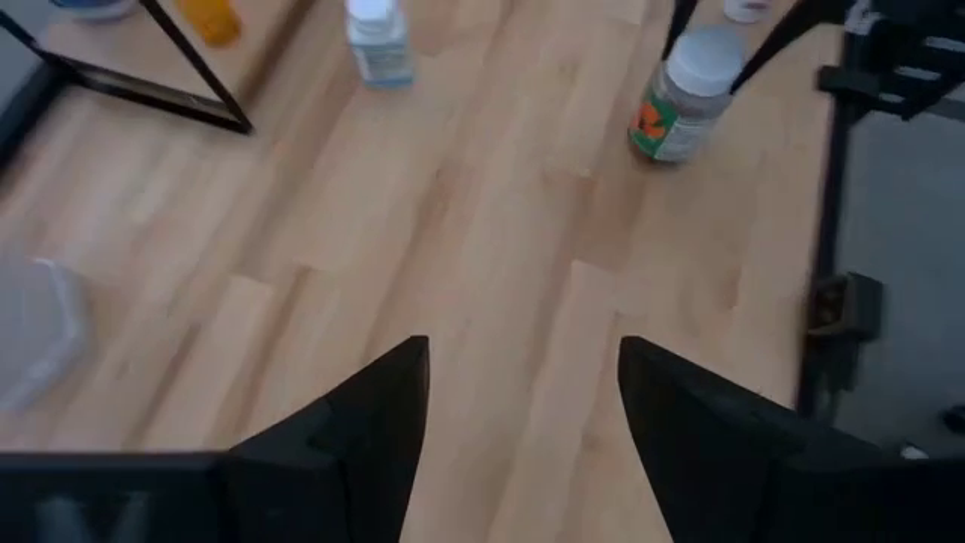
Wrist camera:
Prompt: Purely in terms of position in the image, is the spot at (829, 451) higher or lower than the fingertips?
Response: lower

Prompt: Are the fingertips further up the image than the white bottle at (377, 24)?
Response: no

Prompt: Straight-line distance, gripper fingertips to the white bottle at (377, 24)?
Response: 38.8 cm

